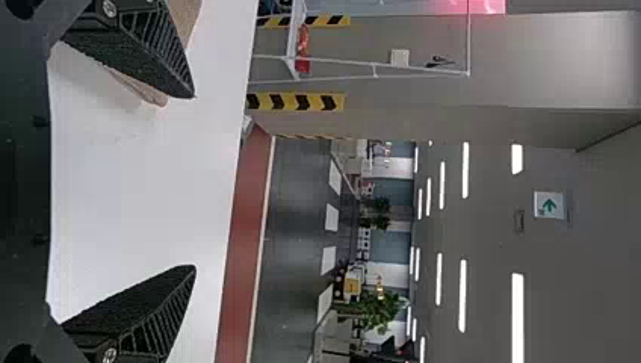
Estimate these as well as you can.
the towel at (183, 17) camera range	0.401m
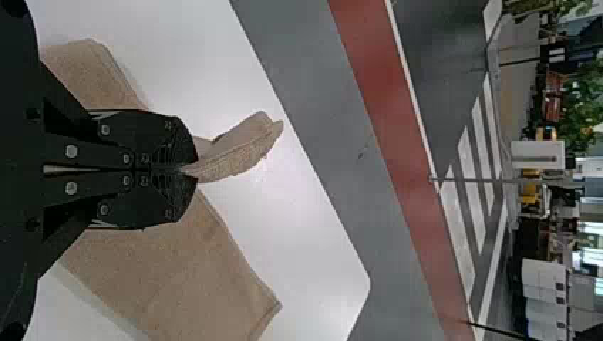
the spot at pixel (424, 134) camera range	3.269m
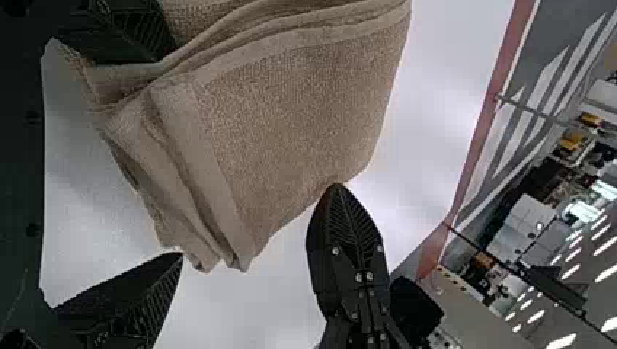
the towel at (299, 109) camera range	0.208m
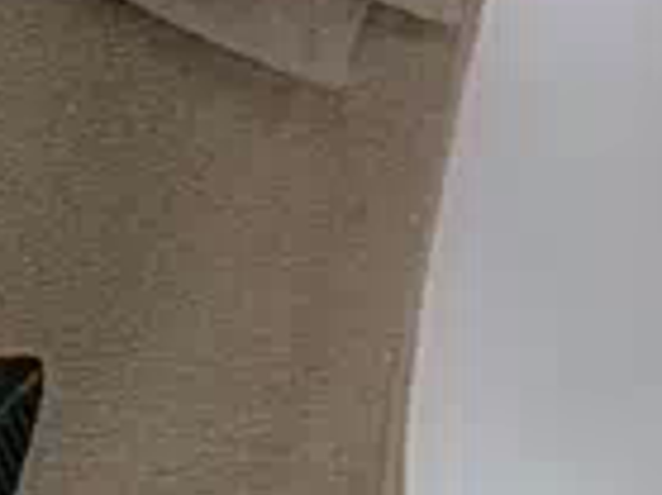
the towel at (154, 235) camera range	0.284m
